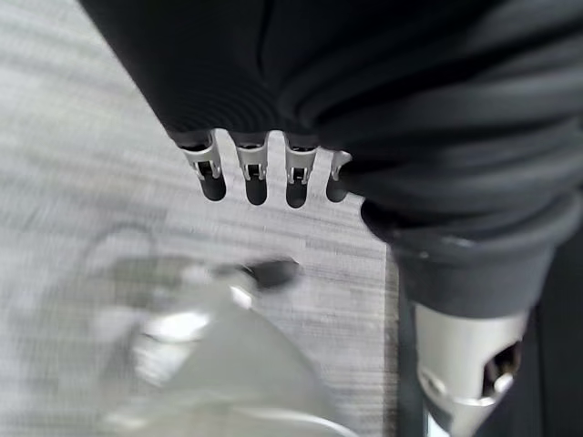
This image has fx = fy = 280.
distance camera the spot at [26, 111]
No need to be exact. 0.55 metres
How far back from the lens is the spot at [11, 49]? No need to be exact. 0.55 metres
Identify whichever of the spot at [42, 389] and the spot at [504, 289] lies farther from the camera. the spot at [42, 389]
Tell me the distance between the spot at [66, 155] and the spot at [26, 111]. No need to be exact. 0.11 metres
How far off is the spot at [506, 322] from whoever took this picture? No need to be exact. 0.07 metres
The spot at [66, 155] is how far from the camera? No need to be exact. 0.56 metres
